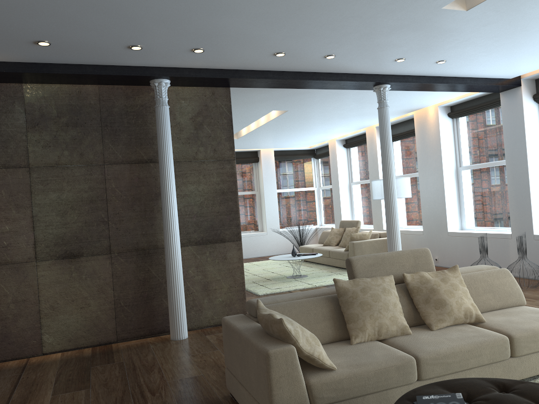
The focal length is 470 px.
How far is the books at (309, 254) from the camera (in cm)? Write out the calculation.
Edge pixels: (299, 254), (317, 254)
Real size ≈ 34.6 cm
Size in pixels = 317 - 299 = 18 px
Distance from the camera = focal length * real size / size in pixels = 470 * 34.6 / 18 = 903.4 cm
